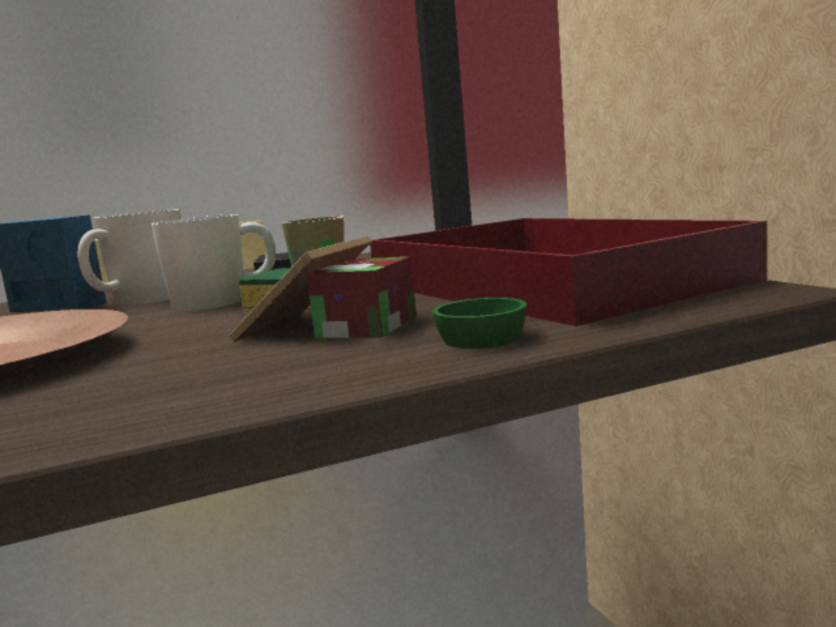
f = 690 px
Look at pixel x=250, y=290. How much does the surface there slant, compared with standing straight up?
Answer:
2°
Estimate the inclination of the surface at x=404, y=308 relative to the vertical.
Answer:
0°
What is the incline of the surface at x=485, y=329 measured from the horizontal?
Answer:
77°
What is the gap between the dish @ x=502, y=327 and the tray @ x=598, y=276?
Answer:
30 millimetres
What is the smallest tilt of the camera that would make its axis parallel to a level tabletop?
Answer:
11°
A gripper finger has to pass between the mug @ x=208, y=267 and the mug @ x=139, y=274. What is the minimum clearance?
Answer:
30 millimetres
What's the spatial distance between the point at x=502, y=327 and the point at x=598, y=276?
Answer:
87 millimetres
